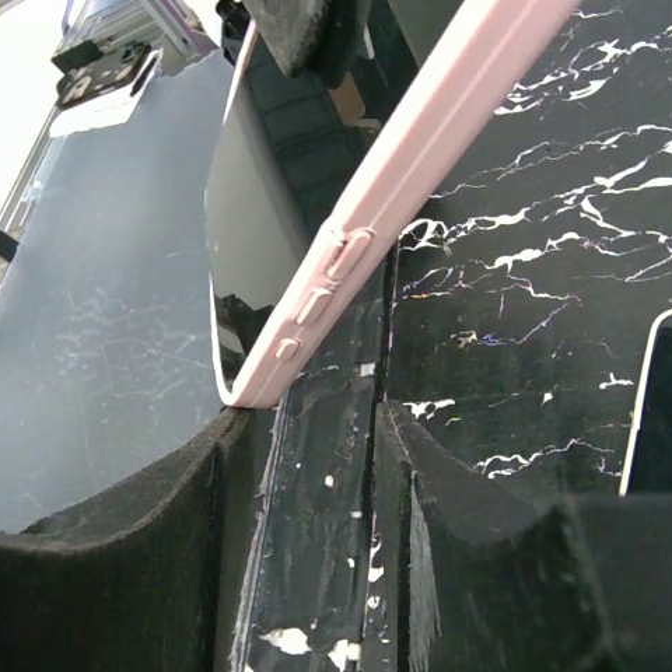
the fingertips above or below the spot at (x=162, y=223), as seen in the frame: below
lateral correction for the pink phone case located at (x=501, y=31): right
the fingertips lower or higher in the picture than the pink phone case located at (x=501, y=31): lower
